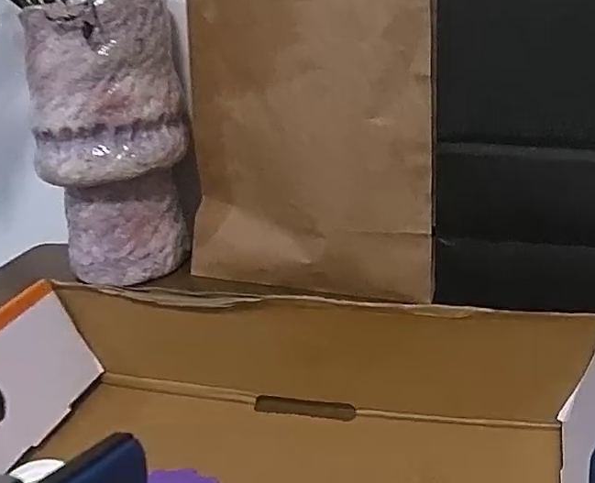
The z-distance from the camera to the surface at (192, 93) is 0.553 meters.
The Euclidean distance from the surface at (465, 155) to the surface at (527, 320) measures 0.138 meters.
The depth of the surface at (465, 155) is 0.418 meters.
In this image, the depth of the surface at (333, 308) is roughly 0.349 meters.
